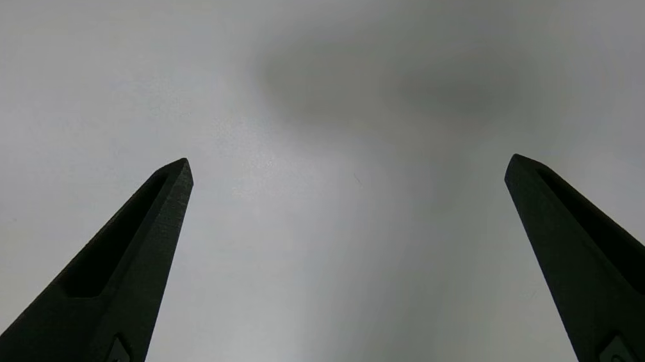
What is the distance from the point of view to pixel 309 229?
0.721 ft

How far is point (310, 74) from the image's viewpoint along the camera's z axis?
0.198m

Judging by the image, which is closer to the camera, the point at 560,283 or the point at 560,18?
the point at 560,283

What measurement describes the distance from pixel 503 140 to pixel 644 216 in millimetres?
89

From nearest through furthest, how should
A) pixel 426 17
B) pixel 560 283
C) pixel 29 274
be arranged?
pixel 560 283 → pixel 426 17 → pixel 29 274

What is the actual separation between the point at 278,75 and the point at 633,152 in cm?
18.0

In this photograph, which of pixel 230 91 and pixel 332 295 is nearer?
pixel 230 91

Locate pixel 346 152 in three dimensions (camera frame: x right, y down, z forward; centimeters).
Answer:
(1.2, -1.4, 20.9)

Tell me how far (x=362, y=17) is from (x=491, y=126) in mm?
82

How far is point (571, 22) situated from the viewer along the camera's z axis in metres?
0.193

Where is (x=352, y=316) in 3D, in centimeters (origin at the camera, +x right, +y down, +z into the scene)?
(1.7, 7.6, 23.4)

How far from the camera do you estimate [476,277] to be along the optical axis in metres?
0.228

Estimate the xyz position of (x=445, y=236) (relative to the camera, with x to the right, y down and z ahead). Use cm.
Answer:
(6.5, 3.0, 22.1)

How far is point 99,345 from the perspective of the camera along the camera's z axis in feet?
0.224

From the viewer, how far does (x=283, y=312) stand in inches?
9.17

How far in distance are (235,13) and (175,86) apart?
0.146 ft

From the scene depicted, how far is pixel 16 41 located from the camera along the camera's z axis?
0.634 feet

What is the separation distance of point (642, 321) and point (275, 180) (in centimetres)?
16.3

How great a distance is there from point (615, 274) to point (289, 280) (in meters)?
0.170

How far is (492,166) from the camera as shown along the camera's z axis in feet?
0.693

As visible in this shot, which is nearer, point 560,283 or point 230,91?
point 560,283

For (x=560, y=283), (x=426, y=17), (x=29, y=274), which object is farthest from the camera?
(x=29, y=274)

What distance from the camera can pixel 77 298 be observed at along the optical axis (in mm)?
73
